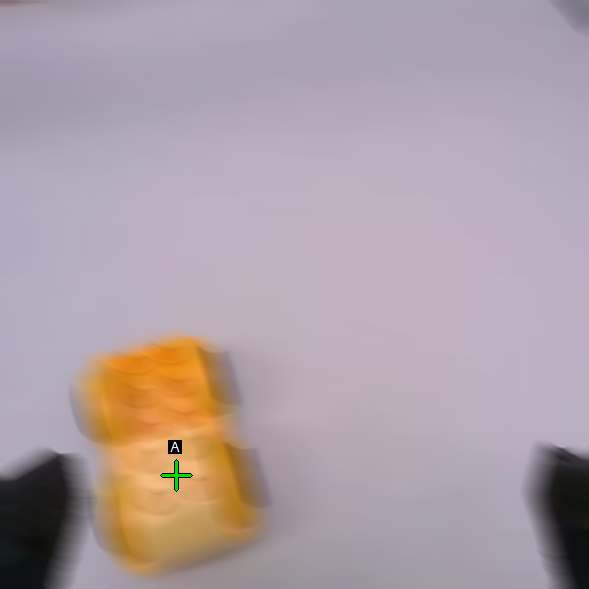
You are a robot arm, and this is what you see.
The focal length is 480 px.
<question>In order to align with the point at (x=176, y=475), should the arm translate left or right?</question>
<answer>left</answer>
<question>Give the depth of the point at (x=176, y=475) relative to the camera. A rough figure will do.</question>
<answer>185 mm</answer>
